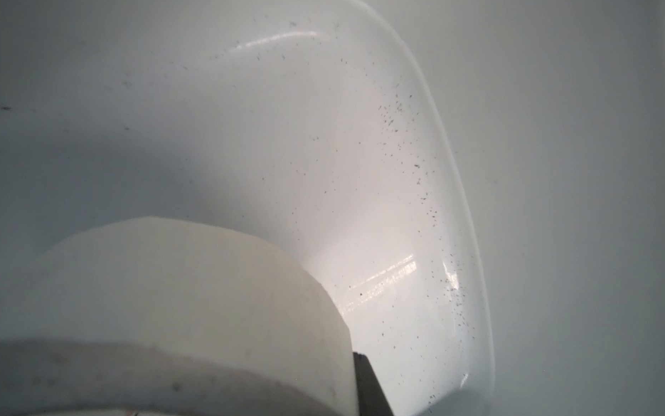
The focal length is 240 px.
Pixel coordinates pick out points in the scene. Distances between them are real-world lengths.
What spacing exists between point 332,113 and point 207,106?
0.195 feet

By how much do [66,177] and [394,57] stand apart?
6.47 inches

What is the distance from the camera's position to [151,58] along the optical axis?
10.5 cm

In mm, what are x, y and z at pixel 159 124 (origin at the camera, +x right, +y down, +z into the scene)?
(-80, -36, 110)

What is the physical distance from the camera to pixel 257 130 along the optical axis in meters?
0.118

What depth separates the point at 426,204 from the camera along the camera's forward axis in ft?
0.468

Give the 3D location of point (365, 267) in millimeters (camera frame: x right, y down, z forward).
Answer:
(20, 34, 142)

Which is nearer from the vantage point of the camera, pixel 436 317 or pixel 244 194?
pixel 244 194

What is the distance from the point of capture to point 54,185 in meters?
0.108

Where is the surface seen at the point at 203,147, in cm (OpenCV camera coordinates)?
(-6.2, -2.7, 11.5)

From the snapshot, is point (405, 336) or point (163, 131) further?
point (405, 336)

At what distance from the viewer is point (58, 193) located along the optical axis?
108 mm

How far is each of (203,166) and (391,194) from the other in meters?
0.100

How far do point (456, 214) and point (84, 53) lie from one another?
0.646ft

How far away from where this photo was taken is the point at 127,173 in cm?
11.2

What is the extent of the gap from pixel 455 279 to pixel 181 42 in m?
0.191

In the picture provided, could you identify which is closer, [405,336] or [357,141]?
[357,141]

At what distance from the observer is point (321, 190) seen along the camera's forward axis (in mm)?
129

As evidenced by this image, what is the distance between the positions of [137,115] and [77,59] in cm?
2.7

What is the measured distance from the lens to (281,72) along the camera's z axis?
4.54 inches

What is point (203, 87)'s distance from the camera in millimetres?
111
